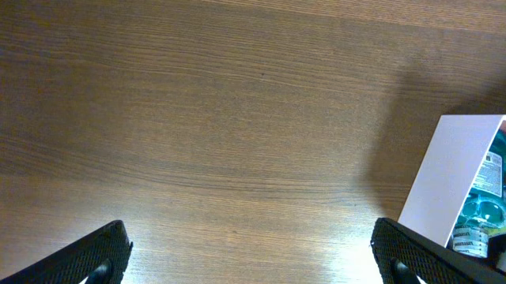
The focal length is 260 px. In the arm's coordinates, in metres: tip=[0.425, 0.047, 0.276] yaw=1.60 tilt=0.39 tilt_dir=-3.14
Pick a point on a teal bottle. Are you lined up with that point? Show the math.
Teal bottle: at (482, 216)
Where the gripper would land: (251, 151)
Gap right in the image ≈ 0.283 m
Gap up in the image ≈ -0.069 m
Image right, in the arm's axes = (cos(yaw), sin(yaw)) = (cos(1.60), sin(1.60)) = (-0.029, 1.000)
Image up, in the arm's axes = (-sin(yaw), cos(yaw)) = (-1.000, -0.029)
Move = gap right · image right + gap up · image up = 0.283 · (-0.029, 1.000) + (-0.069) · (-1.000, -0.029) = (0.061, 0.285) m
Target = tip + move = (0.425, 0.047) + (0.061, 0.285) = (0.486, 0.332) m
Distance to move = √(0.061² + 0.285²) = 0.291 m
Lined up (within 0.02 m)? 0.291 ≥ 0.02, so no
